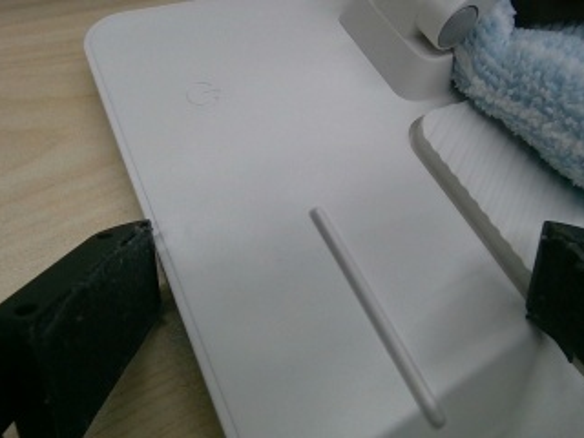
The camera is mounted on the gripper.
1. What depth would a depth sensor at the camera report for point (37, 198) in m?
From the lens, point (37, 198) is about 0.11 m away.
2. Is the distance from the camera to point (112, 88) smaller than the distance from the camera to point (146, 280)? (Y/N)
N.
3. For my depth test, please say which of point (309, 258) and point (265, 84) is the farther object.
Of point (309, 258) and point (265, 84), the one farther from the camera is point (265, 84).
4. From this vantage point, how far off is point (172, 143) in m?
Point (172, 143) has a depth from the camera of 0.10 m.
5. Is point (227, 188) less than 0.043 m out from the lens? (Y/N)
N.
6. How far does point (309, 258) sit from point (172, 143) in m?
The Euclidean distance from point (172, 143) to point (309, 258) measures 0.05 m.
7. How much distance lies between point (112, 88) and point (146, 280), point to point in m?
Measured in 3D, the distance from point (112, 88) to point (146, 280) is 0.06 m.
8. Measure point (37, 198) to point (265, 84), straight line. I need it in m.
The actual distance between point (37, 198) and point (265, 84) is close to 0.07 m.
